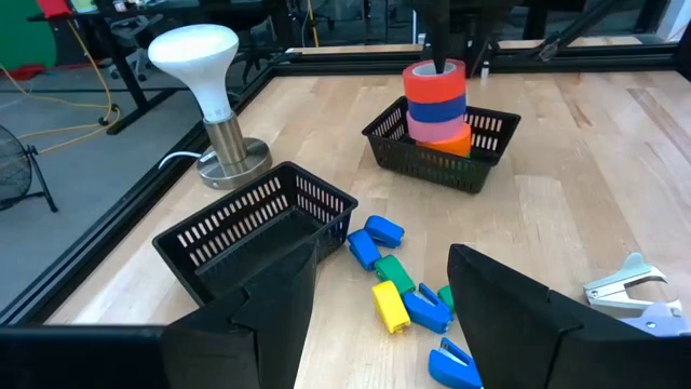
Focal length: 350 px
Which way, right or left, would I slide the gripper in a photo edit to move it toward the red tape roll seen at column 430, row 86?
right
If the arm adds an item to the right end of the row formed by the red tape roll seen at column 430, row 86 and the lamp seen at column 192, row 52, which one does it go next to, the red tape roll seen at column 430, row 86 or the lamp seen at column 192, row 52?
the red tape roll
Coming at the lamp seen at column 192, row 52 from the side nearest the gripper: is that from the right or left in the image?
right
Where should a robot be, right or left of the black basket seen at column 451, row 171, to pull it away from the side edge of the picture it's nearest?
left
